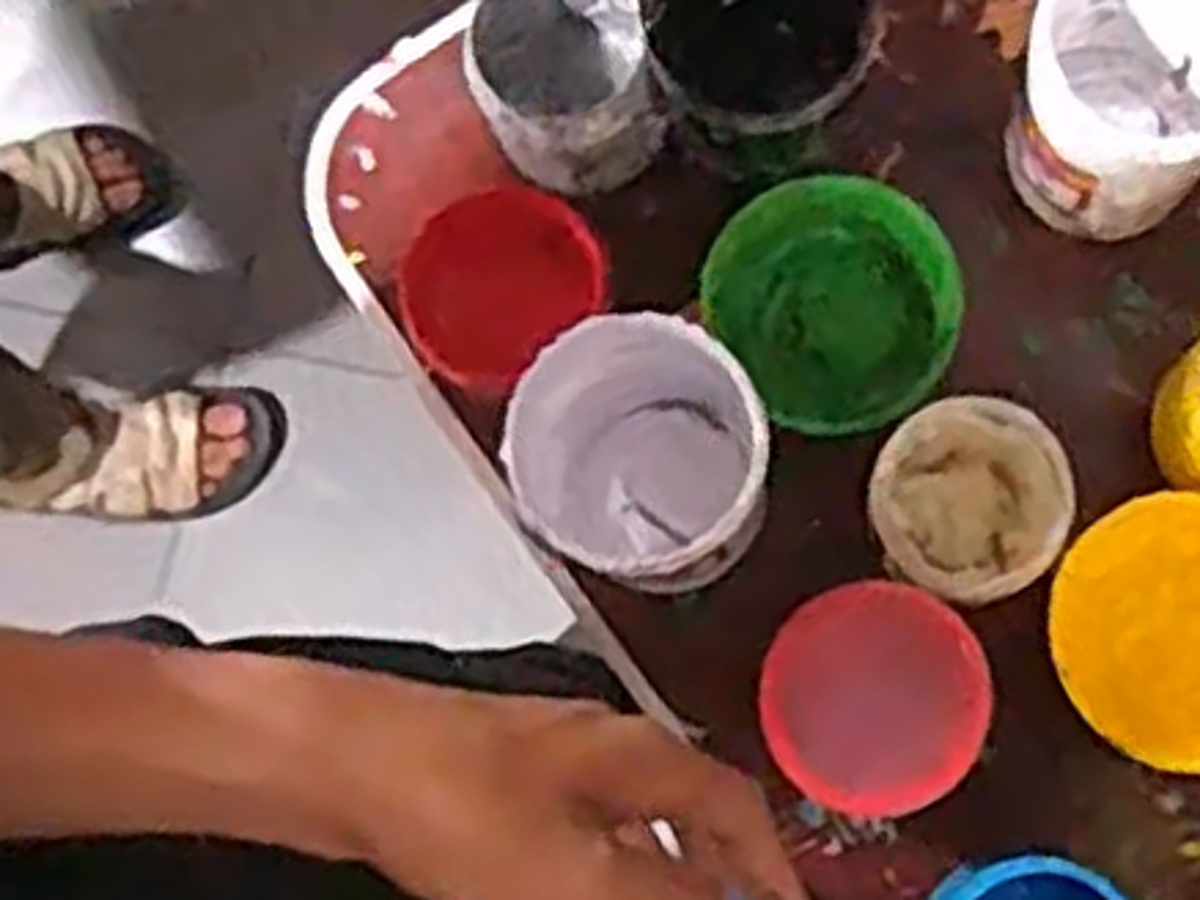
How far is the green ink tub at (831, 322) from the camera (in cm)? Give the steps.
Opposite edges: (697, 305), (965, 305)
Physical span: about 12.1 cm
Apparent span = 965 - 697 = 268 px
Focal length: about 1690 px
Depth = focal length * physical span / apparent span = 1690 * 12.1 / 268 = 76.3 cm
